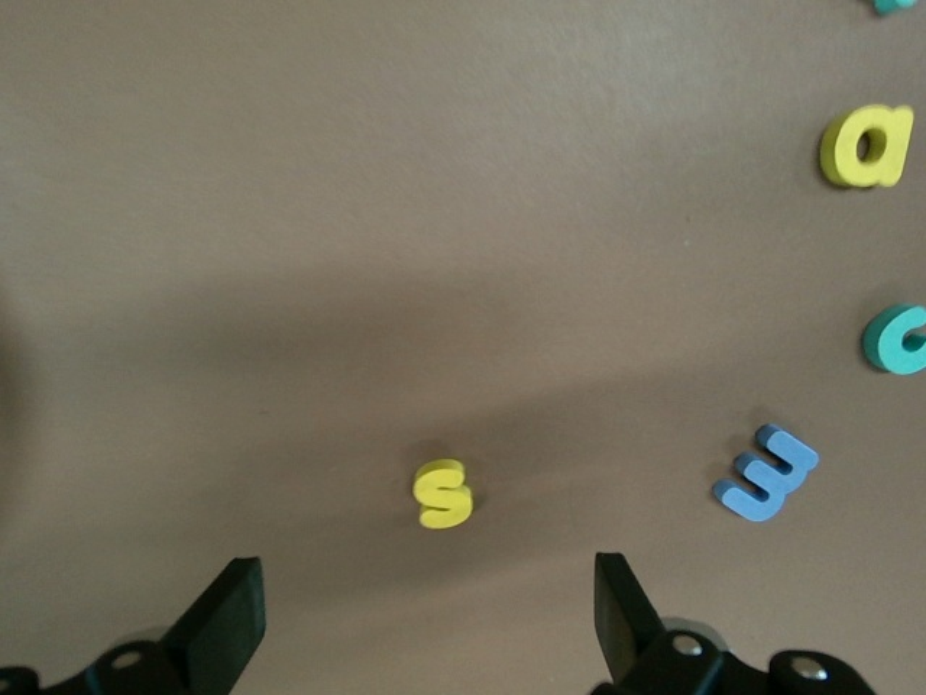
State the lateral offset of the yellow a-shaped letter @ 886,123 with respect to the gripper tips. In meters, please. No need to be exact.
0.15 right

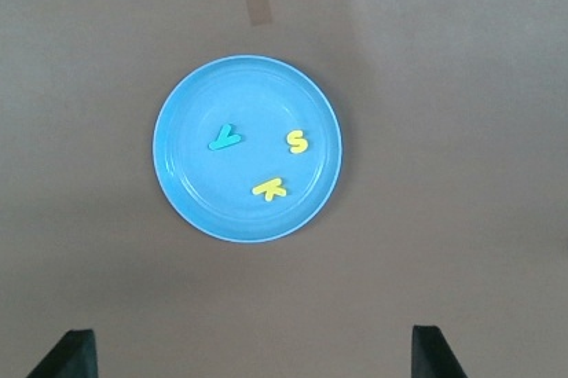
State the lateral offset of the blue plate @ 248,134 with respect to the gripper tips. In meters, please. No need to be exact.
0.04 left

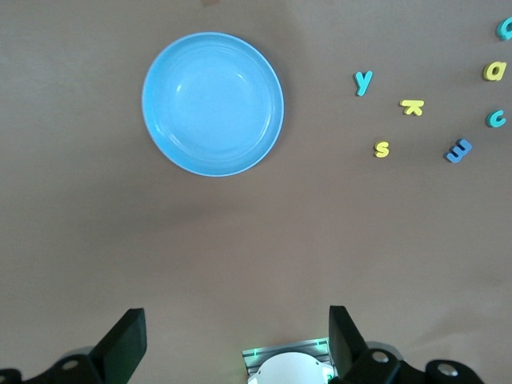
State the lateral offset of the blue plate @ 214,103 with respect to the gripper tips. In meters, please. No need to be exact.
0.06 left

